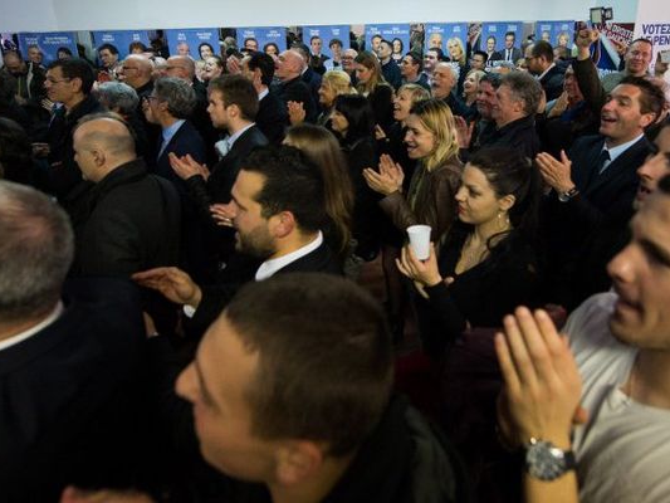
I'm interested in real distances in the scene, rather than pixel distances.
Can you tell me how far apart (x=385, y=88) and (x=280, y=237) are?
397 cm

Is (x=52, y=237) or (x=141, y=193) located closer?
(x=52, y=237)

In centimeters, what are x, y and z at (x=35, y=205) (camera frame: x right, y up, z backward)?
(-74, 11, -125)

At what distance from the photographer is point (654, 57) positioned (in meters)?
5.46

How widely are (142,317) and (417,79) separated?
240 inches

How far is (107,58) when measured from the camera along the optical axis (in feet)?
28.3

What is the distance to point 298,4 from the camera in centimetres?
1052

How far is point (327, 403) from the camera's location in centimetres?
80

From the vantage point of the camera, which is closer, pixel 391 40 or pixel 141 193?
pixel 141 193

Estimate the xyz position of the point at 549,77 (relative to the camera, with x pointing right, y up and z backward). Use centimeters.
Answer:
(242, 196, -557)

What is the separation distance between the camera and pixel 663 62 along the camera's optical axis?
4.80 m

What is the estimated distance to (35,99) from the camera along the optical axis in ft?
20.8

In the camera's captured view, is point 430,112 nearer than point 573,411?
No

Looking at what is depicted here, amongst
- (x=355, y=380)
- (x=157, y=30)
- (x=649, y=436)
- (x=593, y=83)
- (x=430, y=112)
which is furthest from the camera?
(x=157, y=30)

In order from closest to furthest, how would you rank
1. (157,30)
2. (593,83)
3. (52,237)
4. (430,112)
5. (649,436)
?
(649,436) → (52,237) → (430,112) → (593,83) → (157,30)

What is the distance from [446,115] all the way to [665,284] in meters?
2.25

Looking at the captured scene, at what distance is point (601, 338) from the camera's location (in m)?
1.19

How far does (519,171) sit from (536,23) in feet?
33.7

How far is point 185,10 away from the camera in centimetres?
1005

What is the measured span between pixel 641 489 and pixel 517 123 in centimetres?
303

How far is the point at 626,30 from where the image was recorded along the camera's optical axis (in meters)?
5.38

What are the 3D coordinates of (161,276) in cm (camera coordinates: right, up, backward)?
(-69, -10, -200)

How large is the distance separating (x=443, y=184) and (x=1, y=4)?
9.36 meters
